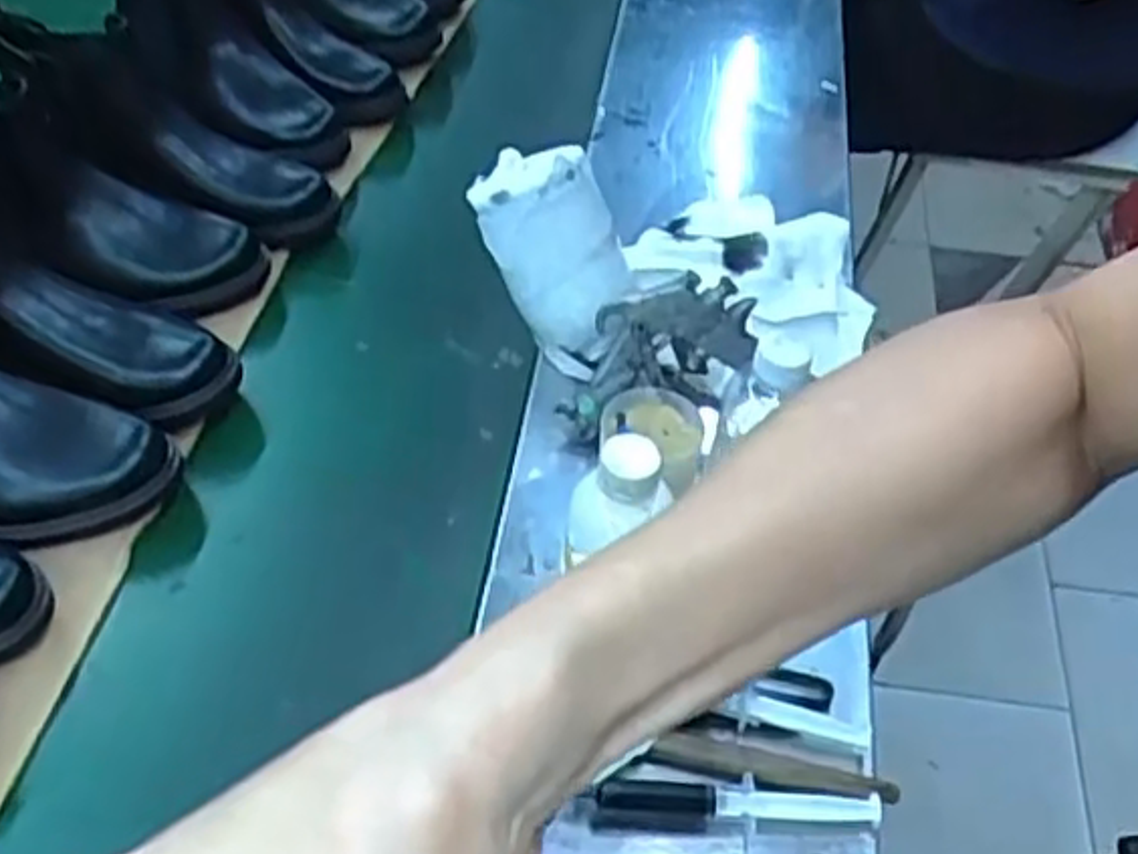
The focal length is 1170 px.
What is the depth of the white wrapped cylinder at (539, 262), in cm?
79.8
